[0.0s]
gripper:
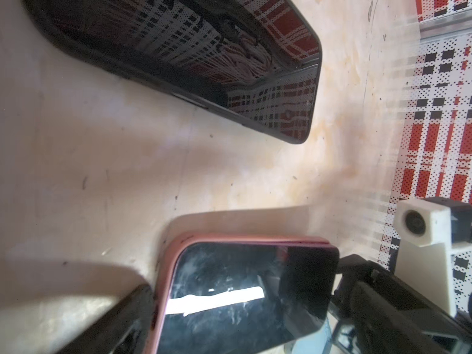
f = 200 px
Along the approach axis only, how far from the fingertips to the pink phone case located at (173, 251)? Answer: 0.012m.
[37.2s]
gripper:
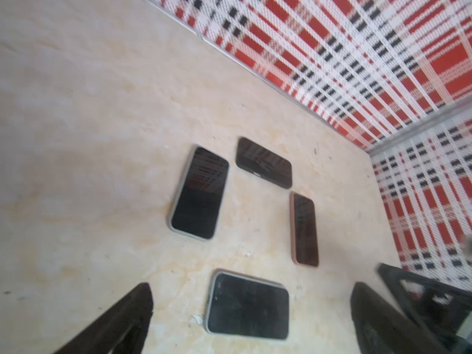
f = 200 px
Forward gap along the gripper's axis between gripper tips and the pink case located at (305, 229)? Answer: 0.290m.
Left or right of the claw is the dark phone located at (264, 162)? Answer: Right.
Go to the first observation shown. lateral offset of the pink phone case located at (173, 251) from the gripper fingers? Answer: 0.036m to the left.
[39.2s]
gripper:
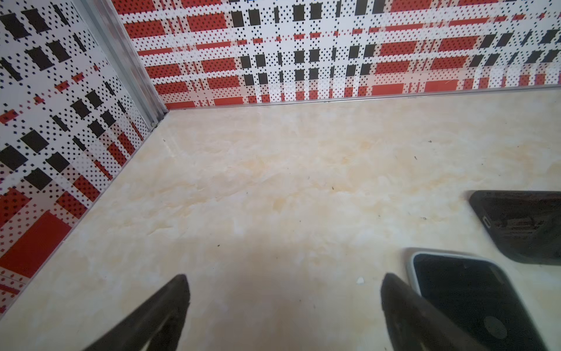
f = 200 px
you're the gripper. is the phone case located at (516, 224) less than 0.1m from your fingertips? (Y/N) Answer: N.
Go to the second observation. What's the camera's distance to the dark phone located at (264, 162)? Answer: 0.448m.
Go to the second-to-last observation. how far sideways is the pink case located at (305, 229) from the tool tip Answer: 0.121m to the right.
